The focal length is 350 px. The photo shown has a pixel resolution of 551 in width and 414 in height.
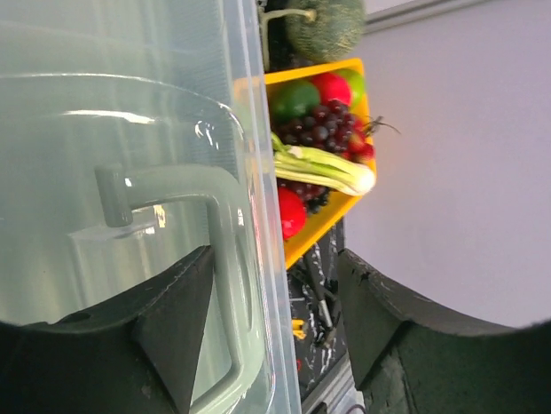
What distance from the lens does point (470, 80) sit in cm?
63.0

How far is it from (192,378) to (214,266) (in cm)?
4.7

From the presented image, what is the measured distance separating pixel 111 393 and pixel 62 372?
15 mm

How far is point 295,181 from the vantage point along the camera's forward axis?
494mm

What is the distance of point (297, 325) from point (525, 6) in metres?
0.653

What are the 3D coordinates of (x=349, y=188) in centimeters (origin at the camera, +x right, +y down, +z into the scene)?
(12.3, -3.0, 57.6)

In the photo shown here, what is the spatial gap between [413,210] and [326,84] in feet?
1.157

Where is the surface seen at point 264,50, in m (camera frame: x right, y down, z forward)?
(-0.015, -0.228, 0.502)

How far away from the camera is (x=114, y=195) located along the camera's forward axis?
0.125m

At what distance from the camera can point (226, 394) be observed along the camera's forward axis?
0.147 meters

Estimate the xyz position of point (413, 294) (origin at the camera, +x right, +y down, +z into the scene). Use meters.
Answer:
(0.037, 0.023, 0.091)

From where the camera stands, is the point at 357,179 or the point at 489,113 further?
the point at 489,113

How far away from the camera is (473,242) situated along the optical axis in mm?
679

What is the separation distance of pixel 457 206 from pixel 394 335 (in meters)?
0.695

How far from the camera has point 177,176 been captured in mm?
138

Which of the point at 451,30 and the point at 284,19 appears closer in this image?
the point at 284,19

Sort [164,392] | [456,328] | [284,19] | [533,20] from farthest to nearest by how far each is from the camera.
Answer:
[533,20] > [284,19] > [164,392] > [456,328]

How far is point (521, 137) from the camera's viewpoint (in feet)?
1.983

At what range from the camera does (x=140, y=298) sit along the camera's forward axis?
0.087 m

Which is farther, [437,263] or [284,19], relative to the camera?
[437,263]

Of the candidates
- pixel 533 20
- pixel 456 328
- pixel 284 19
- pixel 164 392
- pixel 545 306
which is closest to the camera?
pixel 456 328

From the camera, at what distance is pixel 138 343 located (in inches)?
2.76

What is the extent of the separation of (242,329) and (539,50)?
689 millimetres
